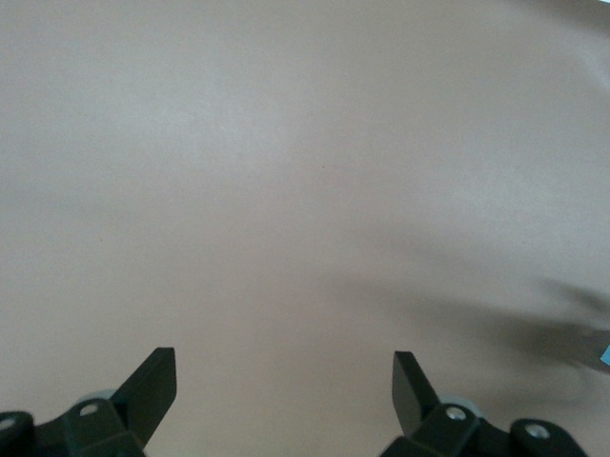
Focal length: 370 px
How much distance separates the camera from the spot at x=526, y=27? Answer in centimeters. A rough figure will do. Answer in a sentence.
The spot at x=526, y=27 sits about 55 cm away.
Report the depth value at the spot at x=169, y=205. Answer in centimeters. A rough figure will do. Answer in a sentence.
I'd say 59 cm.
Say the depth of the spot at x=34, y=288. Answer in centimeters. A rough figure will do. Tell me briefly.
61 cm from the camera.
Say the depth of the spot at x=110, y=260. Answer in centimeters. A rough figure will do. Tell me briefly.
Approximately 60 cm.
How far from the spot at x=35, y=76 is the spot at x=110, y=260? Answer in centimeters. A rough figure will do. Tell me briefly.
Estimated: 30 cm.
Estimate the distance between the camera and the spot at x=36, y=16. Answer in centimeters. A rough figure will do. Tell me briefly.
About 55 cm.
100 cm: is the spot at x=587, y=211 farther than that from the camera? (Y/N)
N
